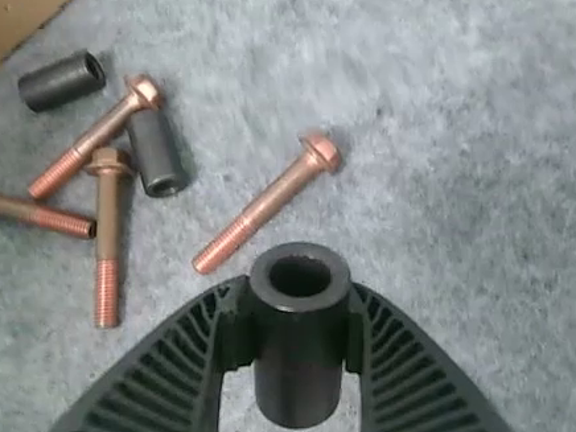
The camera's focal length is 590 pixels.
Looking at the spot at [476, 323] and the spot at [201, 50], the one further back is the spot at [201, 50].
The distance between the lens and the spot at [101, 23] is 29.9 cm.
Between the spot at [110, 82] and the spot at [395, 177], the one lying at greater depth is the spot at [110, 82].
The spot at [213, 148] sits 26.4 cm from the camera.
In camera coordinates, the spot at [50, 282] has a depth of 26.8 cm.
